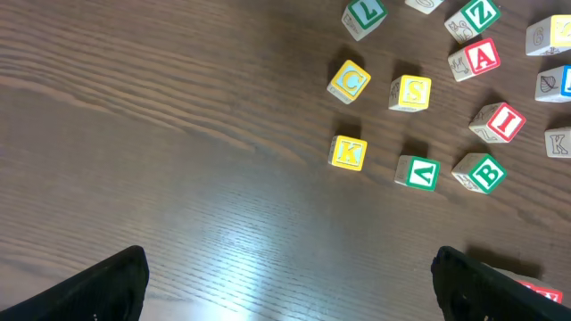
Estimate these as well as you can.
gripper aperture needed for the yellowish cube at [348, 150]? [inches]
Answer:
1.3in.
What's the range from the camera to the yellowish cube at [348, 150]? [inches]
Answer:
11.2in.
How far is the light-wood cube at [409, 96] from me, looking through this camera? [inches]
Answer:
11.1in.
